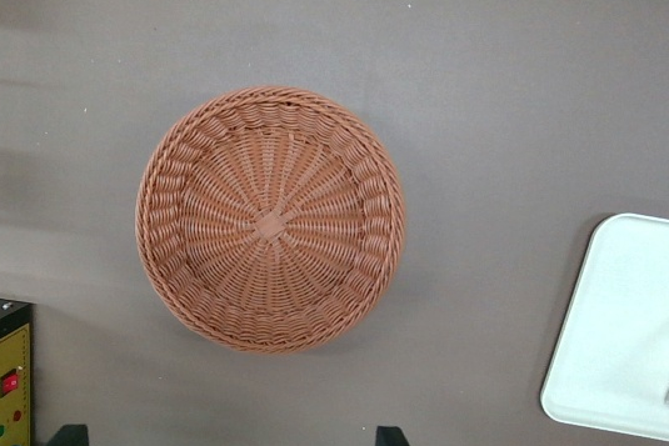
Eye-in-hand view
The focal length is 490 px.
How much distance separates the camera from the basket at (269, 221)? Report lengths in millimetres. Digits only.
571

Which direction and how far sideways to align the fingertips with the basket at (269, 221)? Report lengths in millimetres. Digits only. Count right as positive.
11

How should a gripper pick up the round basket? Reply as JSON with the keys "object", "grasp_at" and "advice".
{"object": "round basket", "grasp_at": "the rim", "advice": "Place one finger inside and one outside the rim, close gently so the weave isn't crushed, and lift slowly while keeping it level."}

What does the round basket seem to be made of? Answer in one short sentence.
It seems to be made of woven wicker or a wicker-like plastic.

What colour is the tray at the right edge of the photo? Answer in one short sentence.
The tray is white.

